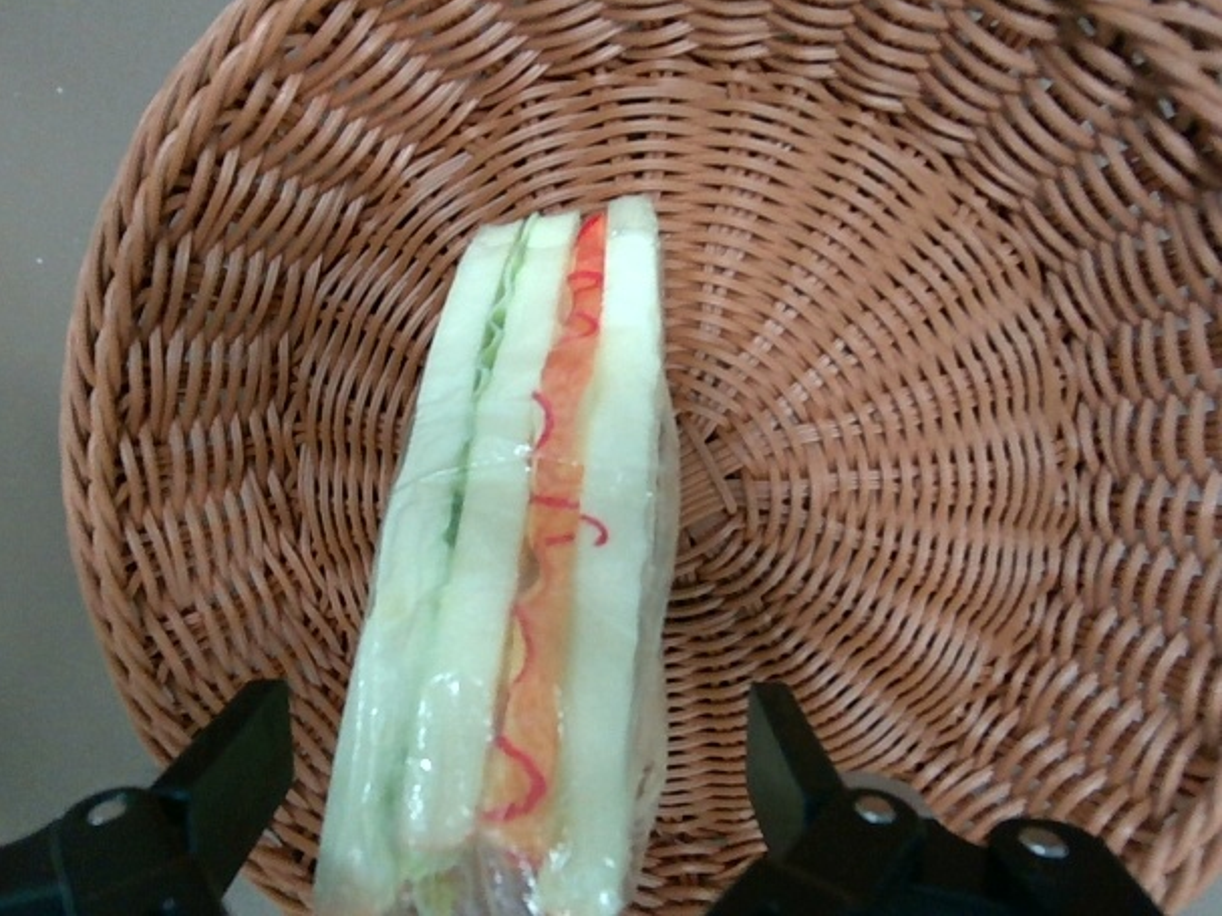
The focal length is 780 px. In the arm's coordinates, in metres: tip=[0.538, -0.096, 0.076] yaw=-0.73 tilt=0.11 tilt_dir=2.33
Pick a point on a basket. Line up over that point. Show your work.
Basket: pixel (929, 170)
Where the gripper would land: (525, 693)
Gap right in the image ≈ 0.094 m
Gap up in the image ≈ 0.112 m
Image right, in the arm's axes = (cos(yaw), sin(yaw)) = (cos(-0.73), sin(-0.73)) = (0.745, -0.667)
Image up, in the arm's axes = (-sin(yaw), cos(yaw)) = (0.667, 0.745)
Move = gap right × image right + gap up × image up = 0.094 × (0.745, -0.667) + 0.112 × (0.667, 0.745) = (0.145, 0.021) m
Target = tip + move = (0.538, -0.096) + (0.145, 0.021) = (0.683, -0.075) m
Length of the move = √(0.145² + 0.021²) = 0.147 m
Lined up before moving (within 0.02 m)? 0.147 ≥ 0.02, so no
